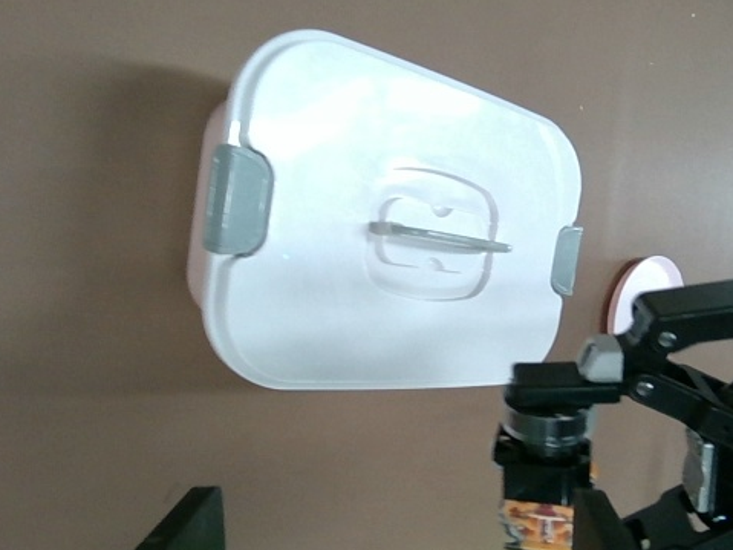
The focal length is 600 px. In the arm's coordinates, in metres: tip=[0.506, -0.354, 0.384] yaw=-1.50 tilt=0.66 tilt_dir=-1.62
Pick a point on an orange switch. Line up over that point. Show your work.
Orange switch: at (539, 510)
Where the gripper would land: (124, 318)
Offset right in the image ≈ 0.087 m
Offset up in the image ≈ -0.038 m
Image right, in the arm's axes = (cos(yaw), sin(yaw)) = (cos(-1.50), sin(-1.50)) = (0.071, -0.997)
Image up, in the arm's axes = (-sin(yaw), cos(yaw)) = (0.997, 0.071)
Move = offset right × image right + offset up × image up = 0.087 × (0.071, -0.997) + (-0.038) × (0.997, 0.071) = (-0.032, -0.089) m
Target = tip + move = (0.506, -0.354) + (-0.032, -0.089) = (0.474, -0.443) m
Length of the move = √((-0.032)² + (-0.089)²) = 0.095 m
Already lined up (within 0.02 m)? 0.095 ≥ 0.02, so no
